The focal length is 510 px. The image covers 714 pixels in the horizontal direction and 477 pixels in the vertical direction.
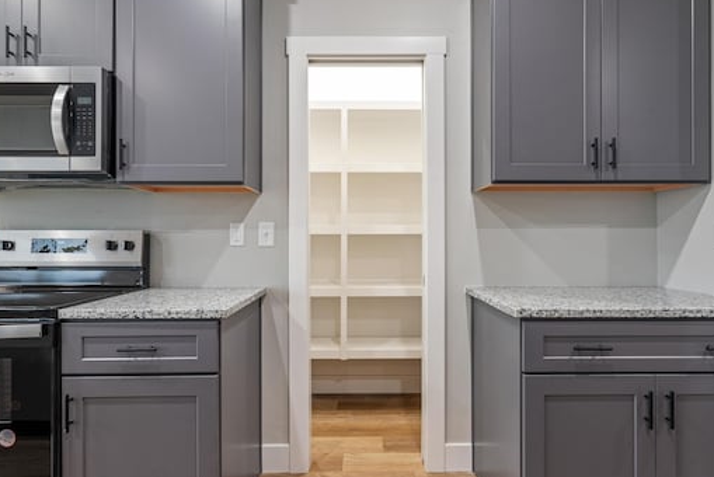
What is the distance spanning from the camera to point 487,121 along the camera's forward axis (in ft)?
7.19

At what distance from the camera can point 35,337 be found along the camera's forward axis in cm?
172

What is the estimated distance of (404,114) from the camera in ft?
12.1

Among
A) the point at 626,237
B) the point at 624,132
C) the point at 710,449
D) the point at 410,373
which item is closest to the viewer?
the point at 710,449

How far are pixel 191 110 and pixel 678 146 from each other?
2.02 metres

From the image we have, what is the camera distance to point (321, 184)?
12.1ft

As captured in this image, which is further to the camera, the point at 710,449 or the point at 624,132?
the point at 624,132

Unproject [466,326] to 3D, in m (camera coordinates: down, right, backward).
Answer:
(0.43, 0.54, -2.52)

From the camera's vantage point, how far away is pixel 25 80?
2007mm

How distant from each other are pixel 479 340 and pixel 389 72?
216 centimetres

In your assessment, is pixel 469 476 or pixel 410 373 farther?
pixel 410 373

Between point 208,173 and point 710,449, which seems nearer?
point 710,449

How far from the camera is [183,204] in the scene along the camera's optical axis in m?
2.50

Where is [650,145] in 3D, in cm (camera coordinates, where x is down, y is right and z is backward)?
(-39, 121, -211)

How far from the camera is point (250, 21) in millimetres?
2263

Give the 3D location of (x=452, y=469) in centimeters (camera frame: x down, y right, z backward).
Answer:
(113, 47, -252)

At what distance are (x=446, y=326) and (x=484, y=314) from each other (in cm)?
30

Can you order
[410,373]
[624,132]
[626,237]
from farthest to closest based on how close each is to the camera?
[410,373] → [626,237] → [624,132]

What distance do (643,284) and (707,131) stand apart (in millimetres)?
765

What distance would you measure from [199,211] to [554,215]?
1.73m

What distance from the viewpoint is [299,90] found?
8.14 feet

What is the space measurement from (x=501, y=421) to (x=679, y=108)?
148 centimetres

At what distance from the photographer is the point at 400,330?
147 inches
